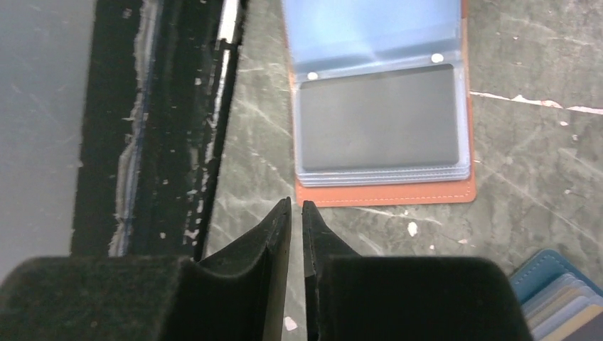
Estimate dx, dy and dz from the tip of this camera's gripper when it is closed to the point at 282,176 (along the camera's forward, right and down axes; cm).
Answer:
(5.6, -1.1, -1.4)

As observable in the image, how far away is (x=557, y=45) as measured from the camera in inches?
6.27

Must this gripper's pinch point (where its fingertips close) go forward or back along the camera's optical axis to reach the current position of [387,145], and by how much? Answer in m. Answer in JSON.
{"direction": "forward", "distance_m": 0.024}

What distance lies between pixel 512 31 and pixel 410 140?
7.9 centimetres

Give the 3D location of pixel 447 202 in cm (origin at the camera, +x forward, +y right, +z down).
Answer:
(17.5, 8.0, 1.9)

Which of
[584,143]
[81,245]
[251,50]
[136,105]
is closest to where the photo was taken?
[584,143]

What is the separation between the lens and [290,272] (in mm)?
209

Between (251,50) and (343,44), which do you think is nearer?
(343,44)

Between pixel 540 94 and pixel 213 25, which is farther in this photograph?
pixel 213 25

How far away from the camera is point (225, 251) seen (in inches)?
3.37

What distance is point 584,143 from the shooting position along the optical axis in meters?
0.16

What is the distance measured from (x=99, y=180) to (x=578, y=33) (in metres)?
0.32

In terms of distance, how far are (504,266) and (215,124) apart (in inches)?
7.90

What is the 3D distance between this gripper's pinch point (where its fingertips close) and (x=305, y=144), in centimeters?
4.9

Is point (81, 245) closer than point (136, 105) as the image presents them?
No

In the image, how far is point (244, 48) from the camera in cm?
20.7

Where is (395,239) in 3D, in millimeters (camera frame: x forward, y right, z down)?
(189, 54, 43)

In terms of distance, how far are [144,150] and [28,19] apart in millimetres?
153

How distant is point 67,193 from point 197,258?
0.13m

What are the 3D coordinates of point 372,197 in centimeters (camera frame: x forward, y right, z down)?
(18.5, 3.9, 1.7)

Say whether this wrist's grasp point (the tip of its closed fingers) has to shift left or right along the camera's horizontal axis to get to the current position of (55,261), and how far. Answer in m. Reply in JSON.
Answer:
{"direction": "left", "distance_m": 0.022}

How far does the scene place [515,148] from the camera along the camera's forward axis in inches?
6.60

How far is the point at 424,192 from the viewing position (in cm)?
17.7

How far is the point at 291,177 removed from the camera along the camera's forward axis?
204mm

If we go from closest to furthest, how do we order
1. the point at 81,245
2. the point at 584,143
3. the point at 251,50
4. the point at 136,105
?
the point at 584,143
the point at 251,50
the point at 136,105
the point at 81,245

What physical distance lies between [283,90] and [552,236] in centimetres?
17.7

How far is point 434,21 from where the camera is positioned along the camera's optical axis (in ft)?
0.54
